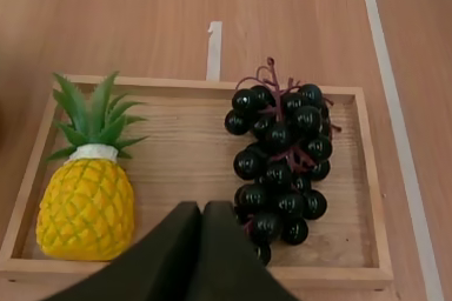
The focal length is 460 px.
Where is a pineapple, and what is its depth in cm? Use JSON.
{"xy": [86, 222], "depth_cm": 27.3}
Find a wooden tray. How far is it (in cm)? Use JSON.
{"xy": [184, 162], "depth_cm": 36.0}
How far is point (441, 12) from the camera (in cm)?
48.5
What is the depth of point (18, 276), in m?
0.301
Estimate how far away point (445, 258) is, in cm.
33.8
